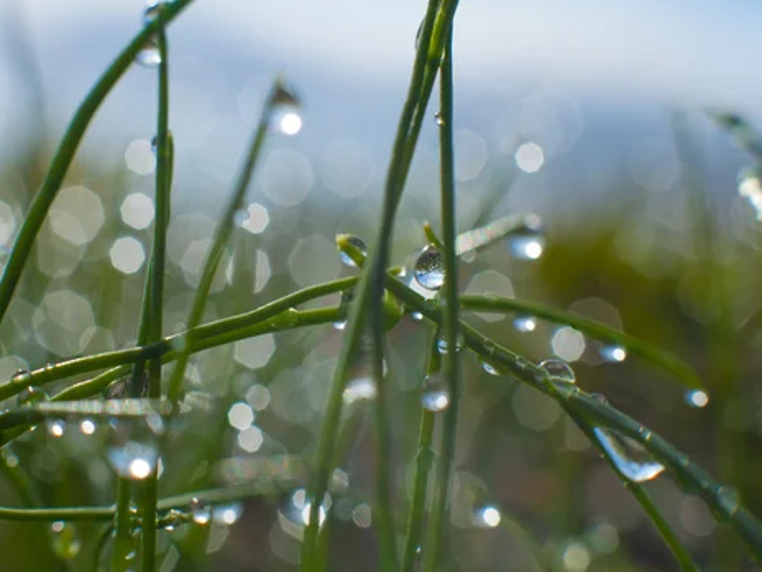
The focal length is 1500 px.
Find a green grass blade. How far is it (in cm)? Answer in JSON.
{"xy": [225, 230], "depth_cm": 10.9}
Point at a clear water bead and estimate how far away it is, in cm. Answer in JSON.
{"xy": [628, 456], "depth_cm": 9.7}
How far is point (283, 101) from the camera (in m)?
0.117
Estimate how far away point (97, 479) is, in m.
0.142
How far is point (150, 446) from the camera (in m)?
0.091
